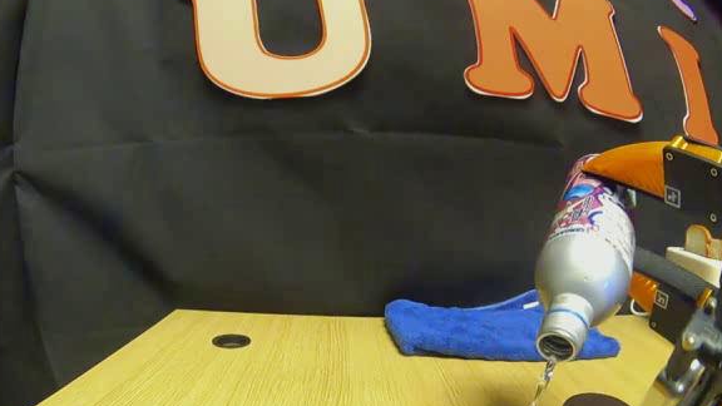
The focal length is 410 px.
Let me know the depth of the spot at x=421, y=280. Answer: 0.630 metres
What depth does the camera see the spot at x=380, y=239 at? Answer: 0.617 metres
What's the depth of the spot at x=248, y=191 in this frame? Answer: 0.590 metres
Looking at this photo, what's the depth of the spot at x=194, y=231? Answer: 0.585 metres
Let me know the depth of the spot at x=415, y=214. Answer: 0.615 metres
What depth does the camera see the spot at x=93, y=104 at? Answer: 0.534 metres
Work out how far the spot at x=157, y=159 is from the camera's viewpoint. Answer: 0.565 metres
